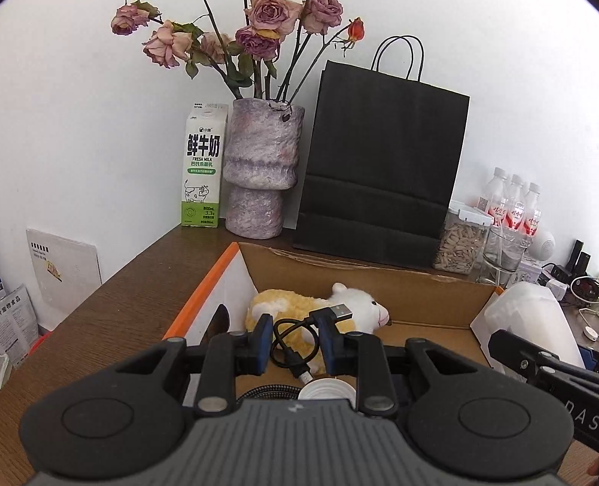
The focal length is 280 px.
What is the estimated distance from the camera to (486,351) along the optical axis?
27.1 centimetres

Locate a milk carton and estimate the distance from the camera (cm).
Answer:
[202, 164], 47.7 cm

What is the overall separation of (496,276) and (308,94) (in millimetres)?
499

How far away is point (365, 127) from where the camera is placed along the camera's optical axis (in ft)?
1.395

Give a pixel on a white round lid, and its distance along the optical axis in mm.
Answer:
(325,392), 175 mm

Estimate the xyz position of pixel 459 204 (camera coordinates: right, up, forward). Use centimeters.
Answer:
(32.6, 8.0, 50.9)

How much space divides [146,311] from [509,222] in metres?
0.683

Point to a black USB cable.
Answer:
(299, 339)

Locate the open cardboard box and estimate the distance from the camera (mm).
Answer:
[424, 297], 307 mm

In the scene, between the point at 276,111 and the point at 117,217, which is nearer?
the point at 276,111

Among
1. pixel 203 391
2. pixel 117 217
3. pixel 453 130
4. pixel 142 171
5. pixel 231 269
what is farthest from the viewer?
pixel 117 217

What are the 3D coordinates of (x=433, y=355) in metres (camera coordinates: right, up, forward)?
(0.046, -0.038, 0.083)

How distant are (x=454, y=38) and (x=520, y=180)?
0.348 metres

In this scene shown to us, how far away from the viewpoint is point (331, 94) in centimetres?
41.3

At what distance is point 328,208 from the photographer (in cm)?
46.9

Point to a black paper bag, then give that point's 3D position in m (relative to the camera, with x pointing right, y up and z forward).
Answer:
(379,164), at (0.130, 0.129, 0.441)

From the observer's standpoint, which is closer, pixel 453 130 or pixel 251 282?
pixel 251 282

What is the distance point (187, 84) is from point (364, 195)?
441 mm

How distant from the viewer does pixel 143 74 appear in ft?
1.640

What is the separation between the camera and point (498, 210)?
1.612 feet

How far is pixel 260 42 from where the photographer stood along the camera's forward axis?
310 millimetres

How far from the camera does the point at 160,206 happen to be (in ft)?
2.006
